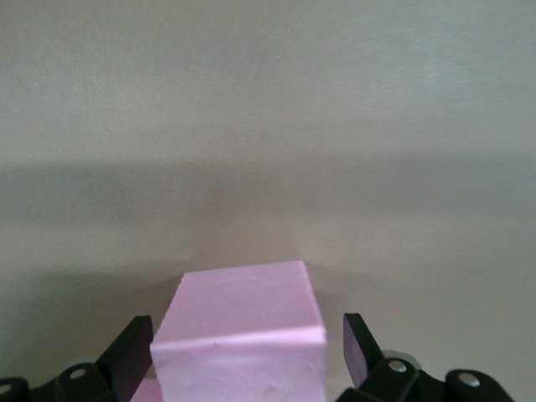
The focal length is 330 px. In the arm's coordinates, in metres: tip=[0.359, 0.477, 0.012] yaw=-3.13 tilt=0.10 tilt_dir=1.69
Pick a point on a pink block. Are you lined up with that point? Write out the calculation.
Pink block: at (240, 336)
Spot straight below the gripper: (248, 320)
Error right in the picture ≈ 0.000 m
Error up in the picture ≈ 0.022 m (as if seen from straight overhead; perspective puts the point's pixel below the landing spot)
Picture right, in the arm's axes = (cos(yaw), sin(yaw)) = (cos(-3.13), sin(-3.13)) = (-1.000, -0.012)
Picture up, in the arm's axes = (-sin(yaw), cos(yaw)) = (0.012, -1.000)
Move = error right × picture right + error up × picture up = 0.000 × (-1.000, -0.012) + 0.022 × (0.012, -1.000) = (0.000, -0.022) m
New position = tip + move = (0.359, 0.477) + (0.000, -0.022) = (0.359, 0.455) m
Length of the move = √(0.000² + (-0.022)²) = 0.022 m
Lined up (within 0.02 m)? 0.022 ≥ 0.02, so no
